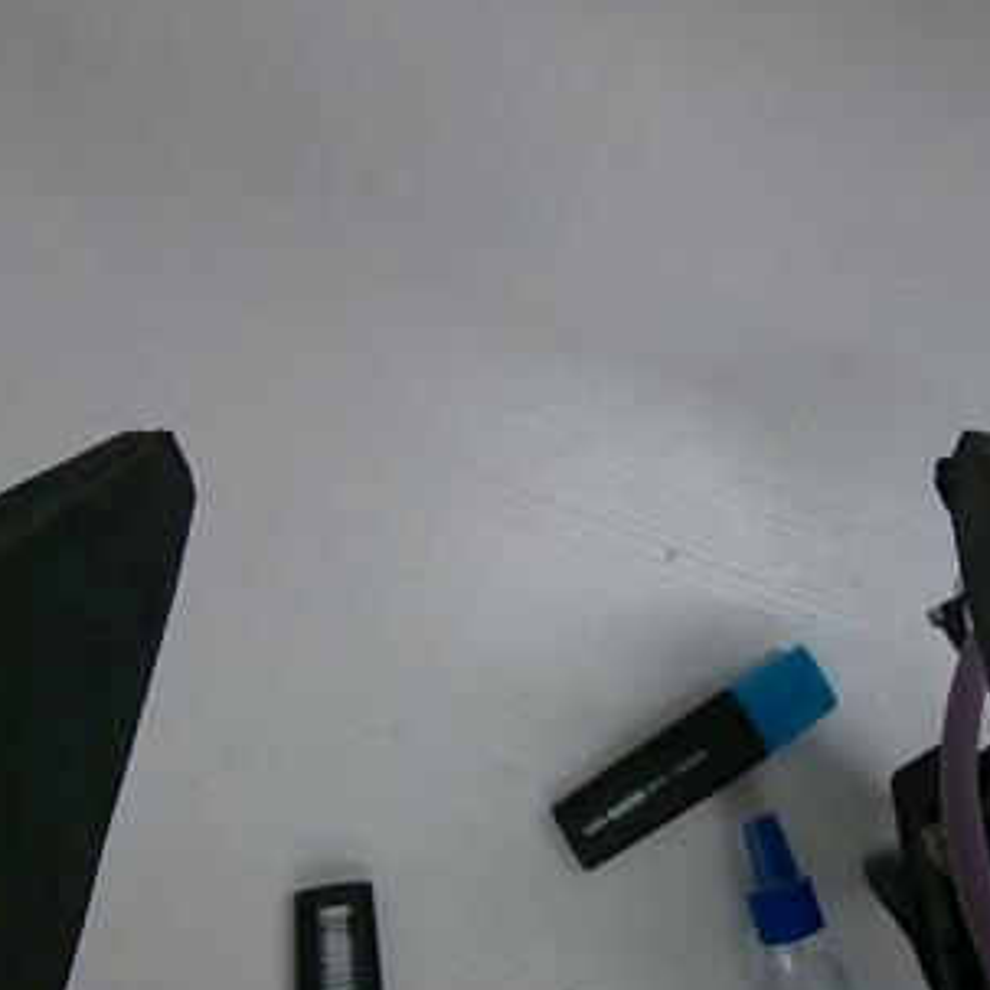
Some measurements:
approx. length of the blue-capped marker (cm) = 10
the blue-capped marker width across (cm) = 3
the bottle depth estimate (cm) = 41
